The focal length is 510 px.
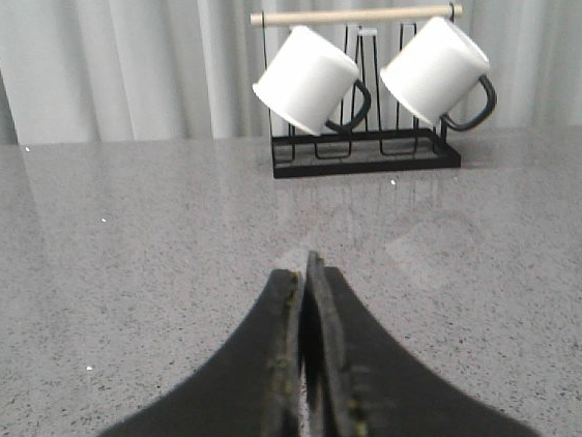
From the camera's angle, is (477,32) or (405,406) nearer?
(405,406)

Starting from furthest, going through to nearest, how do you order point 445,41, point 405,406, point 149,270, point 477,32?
point 477,32
point 445,41
point 149,270
point 405,406

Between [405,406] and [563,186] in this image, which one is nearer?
[405,406]

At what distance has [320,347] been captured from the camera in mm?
92

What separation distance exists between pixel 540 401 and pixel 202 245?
290 mm

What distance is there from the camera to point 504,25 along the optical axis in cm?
72.1

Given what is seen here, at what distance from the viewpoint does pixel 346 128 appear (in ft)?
1.945

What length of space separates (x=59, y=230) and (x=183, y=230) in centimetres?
12.3

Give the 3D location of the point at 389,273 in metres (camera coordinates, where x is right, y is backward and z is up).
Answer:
(0.078, -0.403, -0.044)

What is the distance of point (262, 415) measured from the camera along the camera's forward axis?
0.210 ft

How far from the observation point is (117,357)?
1.091 ft

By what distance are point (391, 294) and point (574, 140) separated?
18.13 inches

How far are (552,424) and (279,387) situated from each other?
25.3cm

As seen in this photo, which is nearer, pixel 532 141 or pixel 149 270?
pixel 149 270

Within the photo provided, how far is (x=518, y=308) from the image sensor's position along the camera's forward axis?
1.170 feet

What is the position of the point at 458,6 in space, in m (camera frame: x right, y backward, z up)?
(0.196, -0.581, 0.248)

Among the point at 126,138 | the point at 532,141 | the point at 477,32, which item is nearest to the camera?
the point at 532,141

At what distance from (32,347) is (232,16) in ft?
1.736

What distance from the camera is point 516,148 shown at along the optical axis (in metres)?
0.659

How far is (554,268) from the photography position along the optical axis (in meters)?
0.399

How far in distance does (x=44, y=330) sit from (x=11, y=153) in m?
0.468

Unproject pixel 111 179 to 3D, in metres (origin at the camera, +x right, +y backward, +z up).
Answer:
(-0.219, -0.624, 0.048)

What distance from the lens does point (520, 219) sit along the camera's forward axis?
18.84 inches
